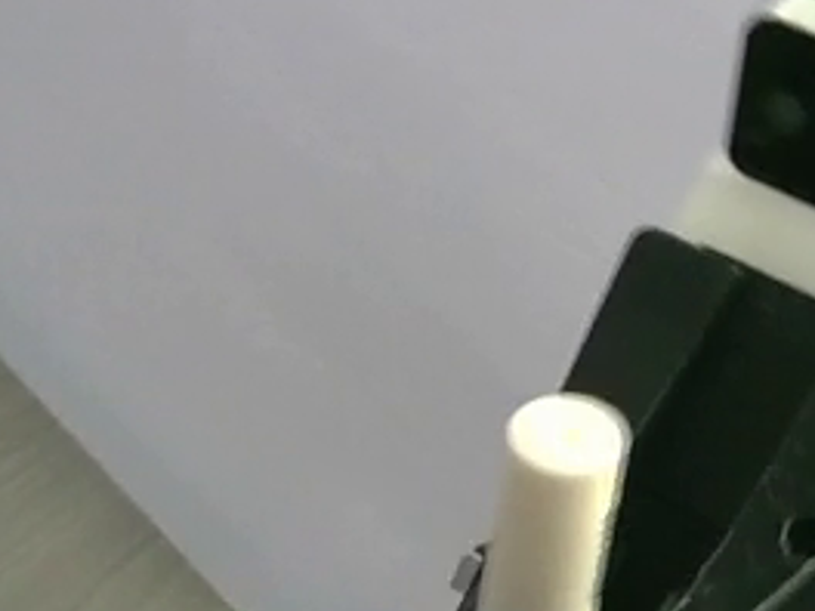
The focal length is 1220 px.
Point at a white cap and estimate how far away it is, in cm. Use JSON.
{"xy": [563, 439], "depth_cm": 15.0}
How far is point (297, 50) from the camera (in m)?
0.76
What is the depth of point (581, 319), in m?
0.78
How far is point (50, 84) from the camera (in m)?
0.80
